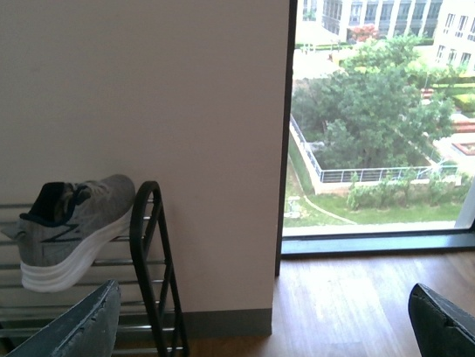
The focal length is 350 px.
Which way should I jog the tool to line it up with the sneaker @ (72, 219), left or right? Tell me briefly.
Easy: left.
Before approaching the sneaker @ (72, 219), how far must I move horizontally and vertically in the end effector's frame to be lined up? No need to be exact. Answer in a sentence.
It's 216 millimetres left and 155 millimetres down in the gripper's frame.
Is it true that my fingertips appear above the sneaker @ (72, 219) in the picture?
No.
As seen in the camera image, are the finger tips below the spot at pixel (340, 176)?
Yes.
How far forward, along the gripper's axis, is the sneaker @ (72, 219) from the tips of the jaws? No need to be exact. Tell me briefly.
299 millimetres along the approach axis.
